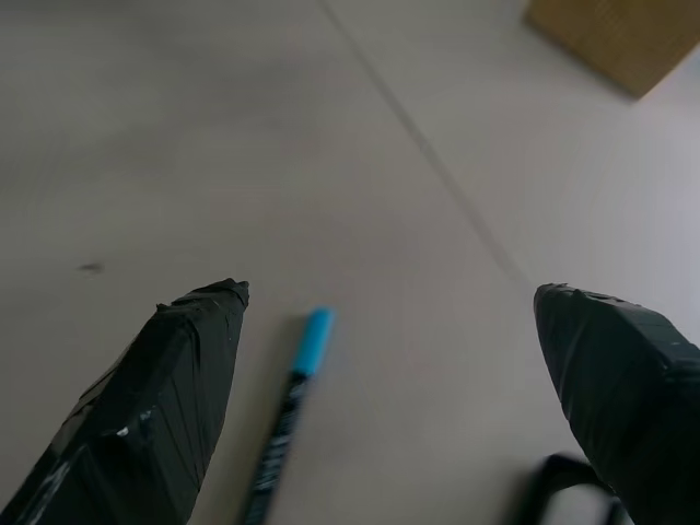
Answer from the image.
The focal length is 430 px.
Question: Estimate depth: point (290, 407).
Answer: Maybe 18.4cm.

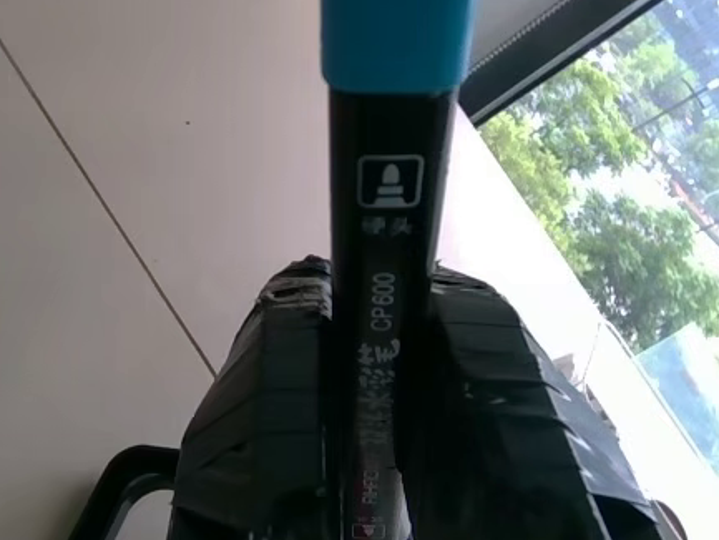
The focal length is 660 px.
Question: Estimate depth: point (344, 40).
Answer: Maybe 5.5cm.

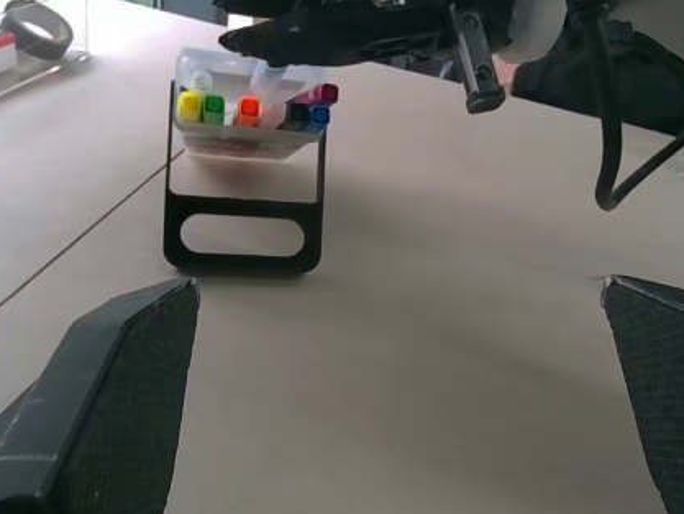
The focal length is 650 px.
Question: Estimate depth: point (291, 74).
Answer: Maybe 30.4cm.

